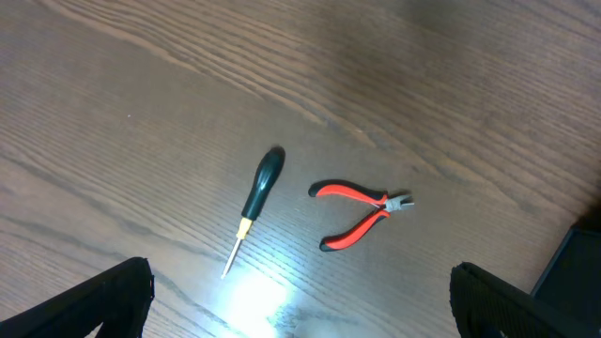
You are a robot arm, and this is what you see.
**Question:** Give the depth of the point at <458, 170> relative to the camera.
A) 0.325 metres B) 0.180 metres
**Answer:** A

**Question:** Can you tell how far the point at <375, 179> is from the camera?
A) 0.076 metres B) 0.124 metres C) 0.332 metres D) 0.203 metres
**Answer:** C

**Question:** What's the straight distance from the point at <569, 239> over to the point at <585, 175>?
A) 0.032 metres B) 0.069 metres C) 0.015 metres D) 0.007 metres
**Answer:** B

**Question:** Tell me the distance from the camera to the point at <513, 238>.
A) 0.318 metres B) 0.700 metres
**Answer:** A

